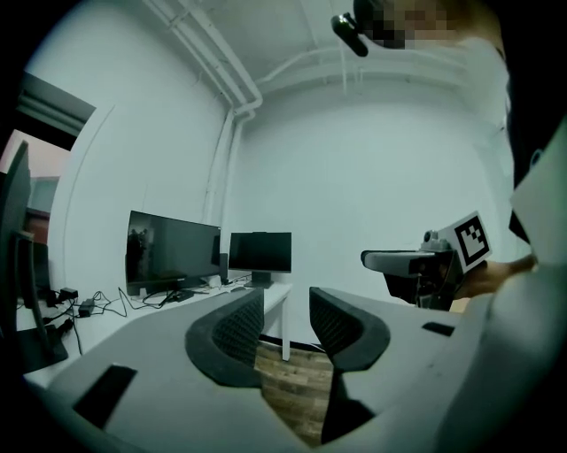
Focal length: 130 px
camera to the spot at pixel (371, 137) distance pls
Roughly 115.4 cm from the viewpoint.
Tell me the distance from the viewpoint to the spot at pixel (248, 191).
Its depth is about 150.8 cm.
What is the depth value of the spot at pixel (357, 213)?
Close to 110.2 cm.
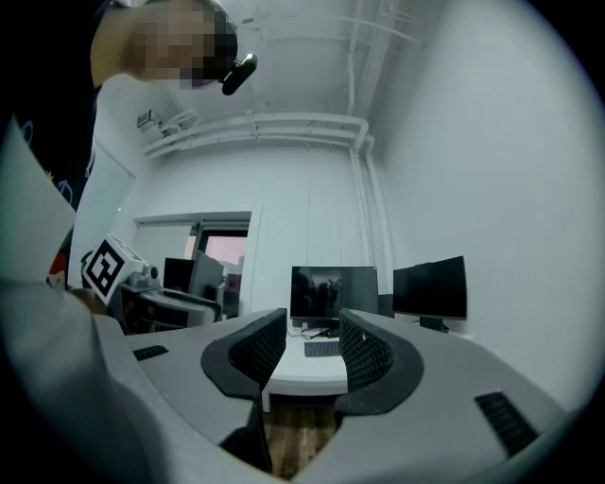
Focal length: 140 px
camera to the spot at pixel (393, 284) distance pls
Roughly 97.6 cm from the viewpoint.
Tell me the distance from the viewpoint to the spot at pixel (323, 140).
Its depth is about 158.7 cm.
What is the depth value of the spot at pixel (254, 286)?
Close to 115.8 cm.
